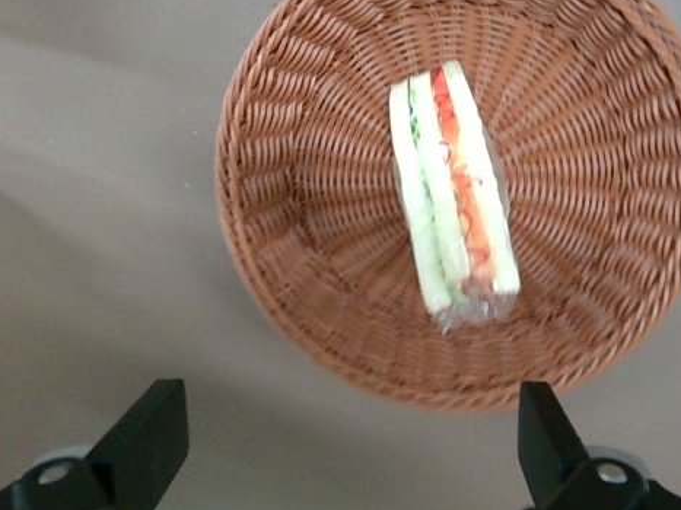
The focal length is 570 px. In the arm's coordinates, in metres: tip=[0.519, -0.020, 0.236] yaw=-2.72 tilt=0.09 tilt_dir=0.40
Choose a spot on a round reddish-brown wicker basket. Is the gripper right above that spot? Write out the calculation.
Round reddish-brown wicker basket: pixel (629, 245)
Where the gripper would land: (408, 232)
Offset right in the image ≈ 0.141 m
Offset up in the image ≈ -0.004 m
Image right, in the arm's axes = (cos(yaw), sin(yaw)) = (cos(-2.72), sin(-2.72)) = (-0.912, -0.409)
Image up, in the arm's axes = (-sin(yaw), cos(yaw)) = (0.409, -0.912)
Move = offset right × image right + offset up × image up = 0.141 × (-0.912, -0.409) + (-0.004) × (0.409, -0.912) = (-0.130, -0.054) m
Target = tip + move = (0.519, -0.020) + (-0.130, -0.054) = (0.389, -0.074) m
Distance to move = √((-0.130)² + (-0.054)²) = 0.141 m
Lined up (within 0.02 m)? 0.141 ≥ 0.02, so no
